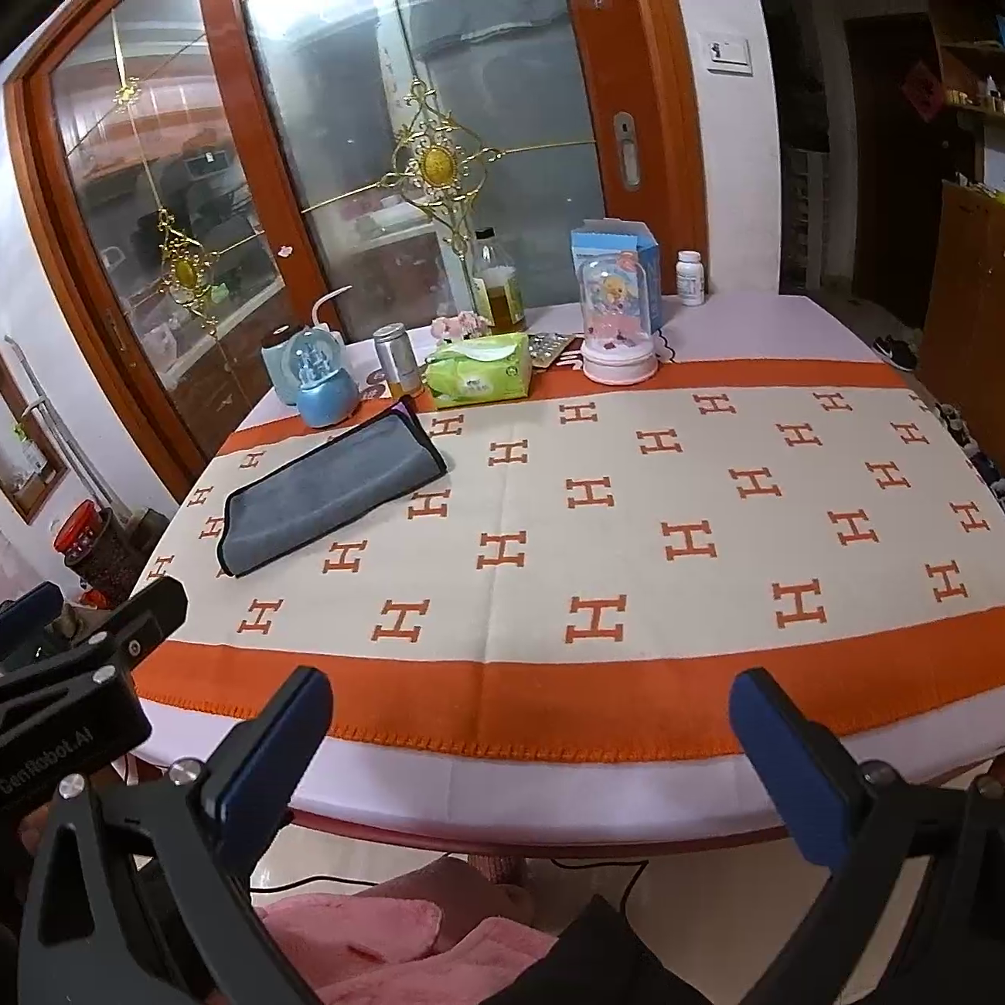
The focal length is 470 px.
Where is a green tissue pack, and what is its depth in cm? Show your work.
Location: (492, 368)
Edges: (424, 377), (531, 363)
Apparent size = sqrt((531 - 424)^2 + (377 - 363)^2) = 108 px
Real size ≈ 14.7 cm
Depth = focal length * real size / apparent size = 470 * 14.7 / 108 = 64.0 cm
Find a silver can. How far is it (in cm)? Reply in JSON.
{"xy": [393, 347], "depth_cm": 63.4}
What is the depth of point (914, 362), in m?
1.837
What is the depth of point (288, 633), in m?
0.421
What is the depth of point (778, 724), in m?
0.089
